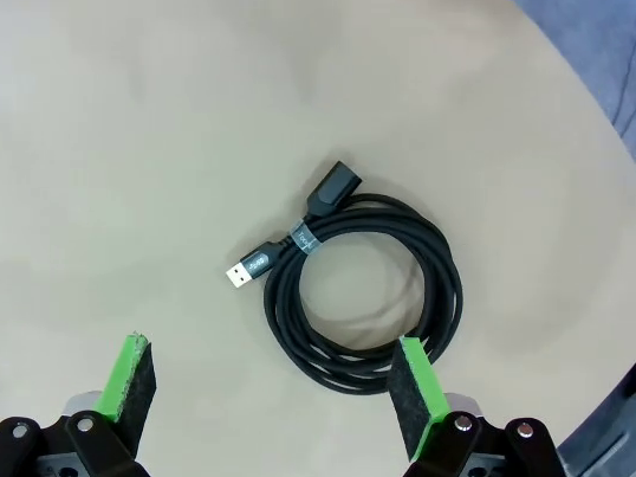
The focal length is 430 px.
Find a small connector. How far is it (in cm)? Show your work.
Position in the image: (341, 181)
Edge pixels: (312, 214), (350, 170)
Apparent span = √((350 - 312)² + (214 - 170)²) = 58 px
True span ≈ 3.3 cm
Depth = focal length × true span / apparent span = 430 × 3.3 / 58 = 24.5 cm
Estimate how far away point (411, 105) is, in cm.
23.0
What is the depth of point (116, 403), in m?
0.100
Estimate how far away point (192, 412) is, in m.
0.301
